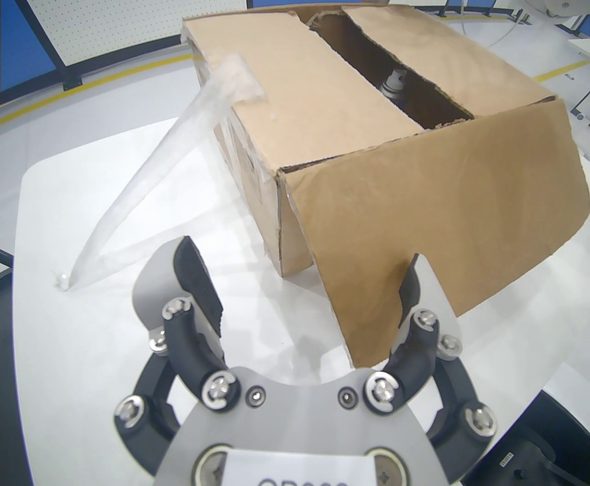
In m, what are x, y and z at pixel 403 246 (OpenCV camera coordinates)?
(0.062, 0.002, 0.131)

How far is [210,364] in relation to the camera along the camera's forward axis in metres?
0.068

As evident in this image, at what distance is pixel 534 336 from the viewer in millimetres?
230

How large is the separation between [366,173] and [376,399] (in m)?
0.102

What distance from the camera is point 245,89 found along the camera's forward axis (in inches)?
5.50

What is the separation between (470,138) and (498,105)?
0.086 meters

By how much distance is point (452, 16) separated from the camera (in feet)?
7.886

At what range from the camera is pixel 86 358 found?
0.676 ft

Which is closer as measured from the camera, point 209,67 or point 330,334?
point 209,67

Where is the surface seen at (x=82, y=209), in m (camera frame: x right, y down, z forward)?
(-0.296, -0.047, 0.285)

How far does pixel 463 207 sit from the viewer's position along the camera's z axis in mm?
142

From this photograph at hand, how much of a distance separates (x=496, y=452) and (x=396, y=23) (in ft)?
2.537

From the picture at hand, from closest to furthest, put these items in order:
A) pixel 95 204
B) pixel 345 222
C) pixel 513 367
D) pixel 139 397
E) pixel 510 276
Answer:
pixel 139 397, pixel 345 222, pixel 510 276, pixel 513 367, pixel 95 204

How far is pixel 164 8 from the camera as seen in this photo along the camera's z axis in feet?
4.716

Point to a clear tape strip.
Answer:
[152, 183]

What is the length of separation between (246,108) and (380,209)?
0.104 metres

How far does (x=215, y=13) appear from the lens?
211 mm

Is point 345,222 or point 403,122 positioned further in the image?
point 403,122
